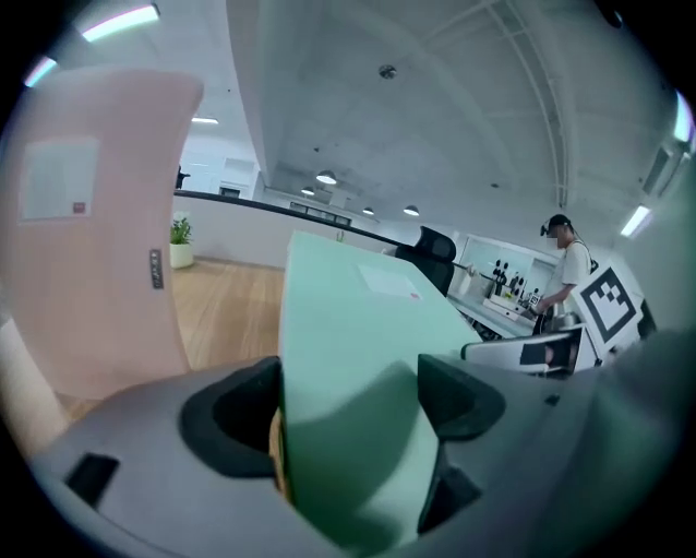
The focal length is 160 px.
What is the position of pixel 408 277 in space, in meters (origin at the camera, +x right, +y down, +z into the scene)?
(0.070, -0.001, 0.184)

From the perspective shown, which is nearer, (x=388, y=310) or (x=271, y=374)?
(x=271, y=374)

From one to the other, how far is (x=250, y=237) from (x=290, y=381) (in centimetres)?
70.5

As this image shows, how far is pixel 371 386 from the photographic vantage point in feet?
0.273

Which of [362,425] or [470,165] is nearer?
[362,425]

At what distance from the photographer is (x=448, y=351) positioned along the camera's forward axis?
0.116 m

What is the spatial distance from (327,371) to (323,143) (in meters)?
5.230

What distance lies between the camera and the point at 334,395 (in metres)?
0.073

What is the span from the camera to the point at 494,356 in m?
0.100

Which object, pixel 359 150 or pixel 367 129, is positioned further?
pixel 359 150

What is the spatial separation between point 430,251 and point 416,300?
3.032 ft

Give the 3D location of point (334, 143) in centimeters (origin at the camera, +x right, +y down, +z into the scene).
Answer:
(-37.1, -361.3, 363.0)

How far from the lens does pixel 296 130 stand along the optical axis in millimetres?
3188

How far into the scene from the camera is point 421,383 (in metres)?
0.076

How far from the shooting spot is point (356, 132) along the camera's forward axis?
307.2 centimetres

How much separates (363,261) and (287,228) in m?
0.608

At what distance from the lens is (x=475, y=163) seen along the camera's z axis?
2.716 metres

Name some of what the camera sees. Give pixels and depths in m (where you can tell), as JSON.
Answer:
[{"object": "pink box", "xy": [97, 218]}, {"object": "green box", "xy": [348, 328], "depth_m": 0.102}]
